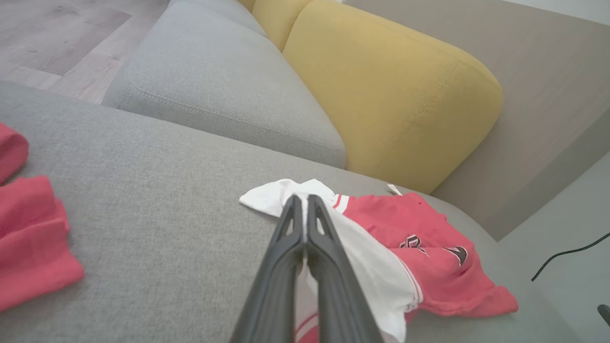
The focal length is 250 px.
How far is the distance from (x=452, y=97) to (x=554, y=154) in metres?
0.30

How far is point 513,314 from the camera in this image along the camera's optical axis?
351 millimetres

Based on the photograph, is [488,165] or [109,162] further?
[488,165]

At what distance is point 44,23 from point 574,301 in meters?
2.33

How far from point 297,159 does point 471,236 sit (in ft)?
1.31

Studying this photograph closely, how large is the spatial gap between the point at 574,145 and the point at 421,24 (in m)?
0.73

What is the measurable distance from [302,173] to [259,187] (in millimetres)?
117

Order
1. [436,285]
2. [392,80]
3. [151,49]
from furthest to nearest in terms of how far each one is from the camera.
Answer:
[392,80] > [151,49] > [436,285]

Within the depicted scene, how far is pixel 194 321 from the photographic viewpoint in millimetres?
160

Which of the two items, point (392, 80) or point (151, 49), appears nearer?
point (151, 49)

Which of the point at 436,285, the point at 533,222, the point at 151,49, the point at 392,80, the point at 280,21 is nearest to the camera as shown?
the point at 436,285

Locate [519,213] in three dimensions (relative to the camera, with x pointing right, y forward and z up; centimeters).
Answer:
(65.8, 74.7, -12.7)

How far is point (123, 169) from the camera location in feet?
0.76

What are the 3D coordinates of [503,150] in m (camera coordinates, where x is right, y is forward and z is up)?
(0.560, 0.697, 0.060)

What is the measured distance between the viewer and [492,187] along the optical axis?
2.301ft

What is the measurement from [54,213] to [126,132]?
0.15 m

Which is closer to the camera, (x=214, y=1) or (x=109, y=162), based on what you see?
(x=109, y=162)

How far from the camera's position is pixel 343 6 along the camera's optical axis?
1.11 m

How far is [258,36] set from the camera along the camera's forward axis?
1288 millimetres

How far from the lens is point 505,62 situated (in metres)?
0.74

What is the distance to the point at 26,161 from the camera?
19.2 centimetres

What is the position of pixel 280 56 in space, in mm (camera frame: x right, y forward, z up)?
(-111, 1167, 528)

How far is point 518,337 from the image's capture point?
0.31 m
